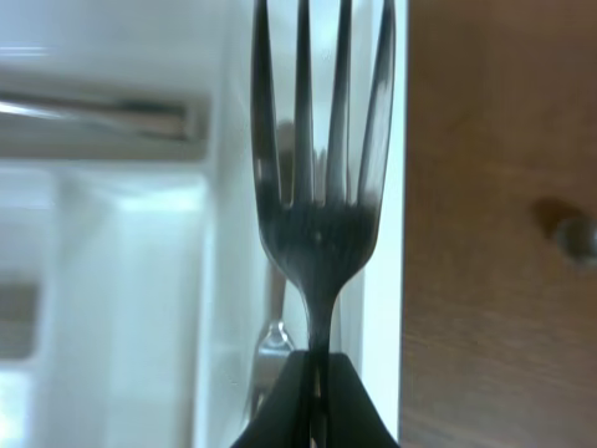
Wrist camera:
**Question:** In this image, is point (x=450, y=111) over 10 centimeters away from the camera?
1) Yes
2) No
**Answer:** 1) Yes

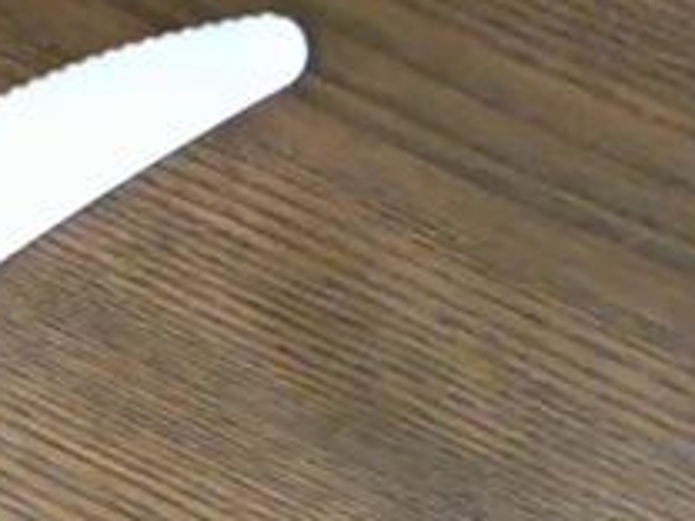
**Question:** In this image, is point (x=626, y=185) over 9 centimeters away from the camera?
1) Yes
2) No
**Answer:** 1) Yes

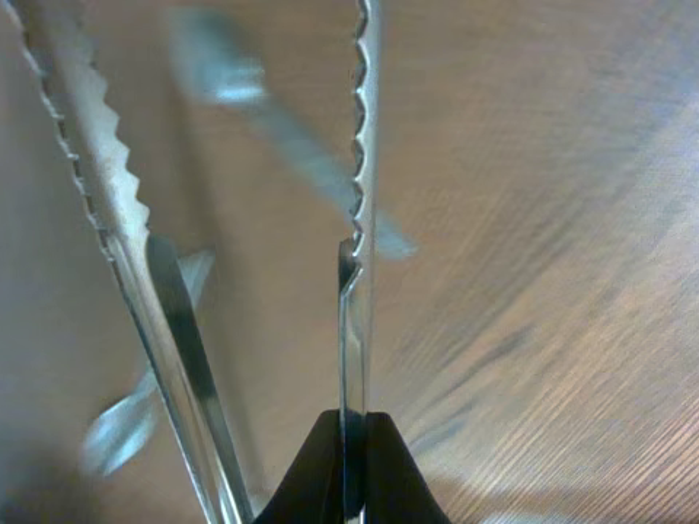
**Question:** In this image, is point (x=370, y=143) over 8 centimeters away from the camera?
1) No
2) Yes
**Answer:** 2) Yes

